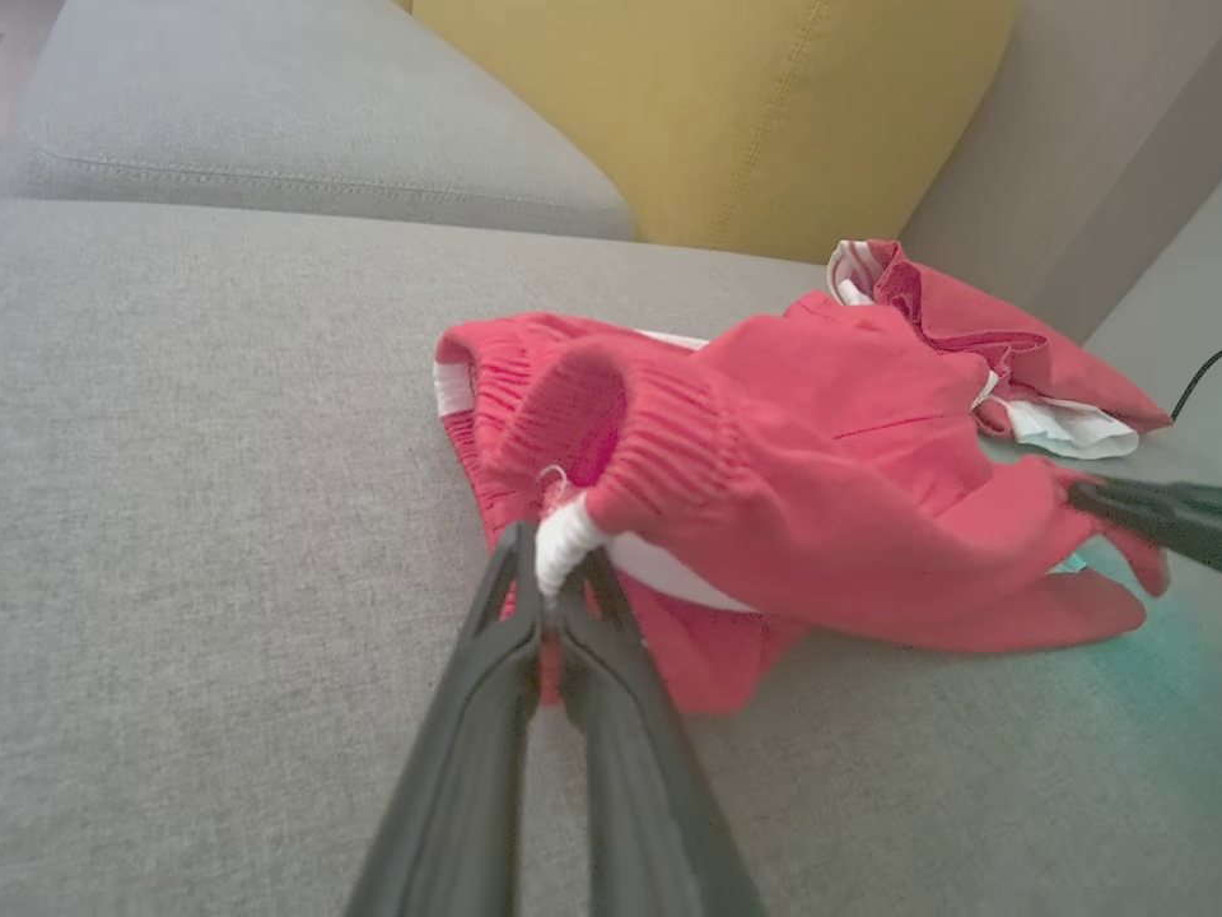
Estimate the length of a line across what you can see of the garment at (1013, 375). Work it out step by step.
True size ≈ 21.5 cm
Opposite edges: (832, 256), (1129, 452)
Size in pixels = √((1129 − 832)² + (452 − 256)²) = 356 px
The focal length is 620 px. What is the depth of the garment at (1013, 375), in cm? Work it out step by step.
Distance from the camera = focal length × true size ÷ size in pixels = 620 × 21.5 ÷ 356 = 37.4 cm
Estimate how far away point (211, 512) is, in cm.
17.3
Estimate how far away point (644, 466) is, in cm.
8.3
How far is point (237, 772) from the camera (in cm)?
13.2
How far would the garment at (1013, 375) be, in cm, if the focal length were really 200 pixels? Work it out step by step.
Distance from the camera = focal length × true size ÷ size in pixels = 200 × 21.5 ÷ 356 = 12.1 cm
